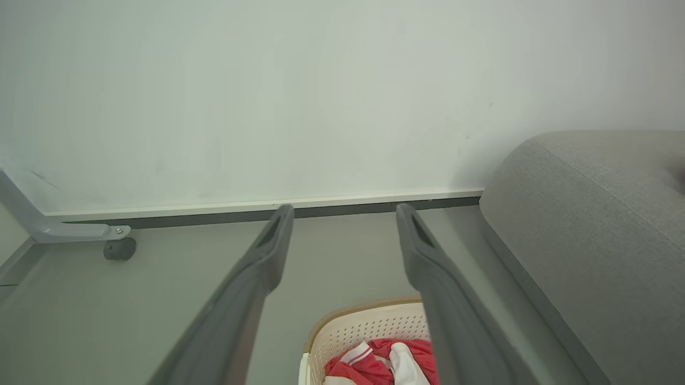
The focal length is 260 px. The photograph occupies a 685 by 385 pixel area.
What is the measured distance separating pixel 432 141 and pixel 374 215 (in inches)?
10.40

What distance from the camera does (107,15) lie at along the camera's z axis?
1.287 ft

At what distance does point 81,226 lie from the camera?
561 mm

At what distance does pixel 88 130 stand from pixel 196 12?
0.34 meters

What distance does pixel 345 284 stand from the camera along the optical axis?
60.2 centimetres

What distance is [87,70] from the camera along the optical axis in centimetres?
43.5

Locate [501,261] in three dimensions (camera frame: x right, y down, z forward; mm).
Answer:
(408, 148, 663)

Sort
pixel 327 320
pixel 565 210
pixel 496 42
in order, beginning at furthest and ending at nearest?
pixel 496 42 → pixel 565 210 → pixel 327 320

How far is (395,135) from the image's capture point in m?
0.63

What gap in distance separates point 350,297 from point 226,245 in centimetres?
34.7

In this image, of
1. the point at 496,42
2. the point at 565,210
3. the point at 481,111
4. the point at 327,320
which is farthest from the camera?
the point at 481,111

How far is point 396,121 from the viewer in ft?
1.99

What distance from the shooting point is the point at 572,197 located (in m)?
0.45

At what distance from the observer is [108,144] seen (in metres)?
0.53

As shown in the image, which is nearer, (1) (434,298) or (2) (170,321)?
(1) (434,298)

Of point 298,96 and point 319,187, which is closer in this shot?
point 298,96

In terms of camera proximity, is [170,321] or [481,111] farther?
[481,111]

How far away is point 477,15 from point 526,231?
0.44 metres

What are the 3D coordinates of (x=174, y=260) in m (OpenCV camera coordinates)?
(-0.414, 0.136, 0.616)

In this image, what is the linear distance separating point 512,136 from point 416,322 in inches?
22.18

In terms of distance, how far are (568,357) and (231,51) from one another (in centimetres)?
88.2

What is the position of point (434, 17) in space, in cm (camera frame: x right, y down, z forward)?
(17.2, -35.8, 48.1)

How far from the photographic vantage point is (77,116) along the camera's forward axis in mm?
480
